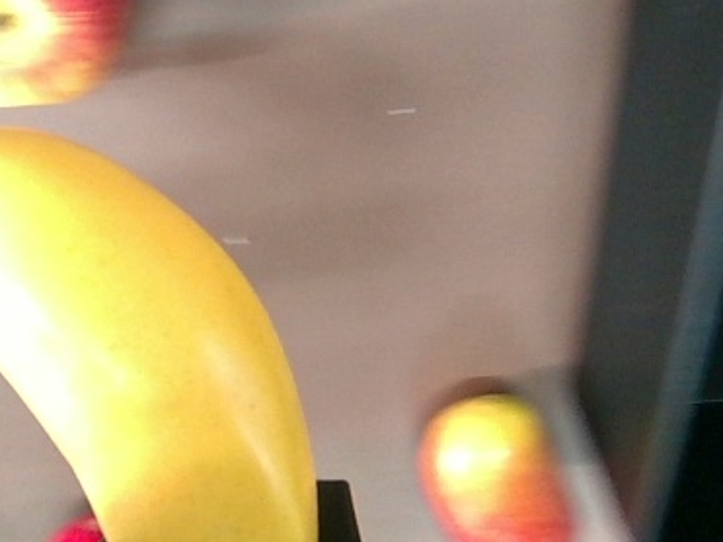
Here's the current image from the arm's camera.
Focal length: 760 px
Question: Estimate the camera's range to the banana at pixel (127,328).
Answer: The banana at pixel (127,328) sits 106 millimetres from the camera.

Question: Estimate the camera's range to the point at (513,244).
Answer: The point at (513,244) sits 342 millimetres from the camera.

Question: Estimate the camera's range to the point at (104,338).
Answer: The point at (104,338) sits 105 millimetres from the camera.

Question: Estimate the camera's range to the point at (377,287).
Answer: The point at (377,287) sits 346 millimetres from the camera.

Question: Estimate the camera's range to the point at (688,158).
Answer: The point at (688,158) sits 240 millimetres from the camera.

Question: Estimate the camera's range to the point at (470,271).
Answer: The point at (470,271) sits 347 millimetres from the camera.

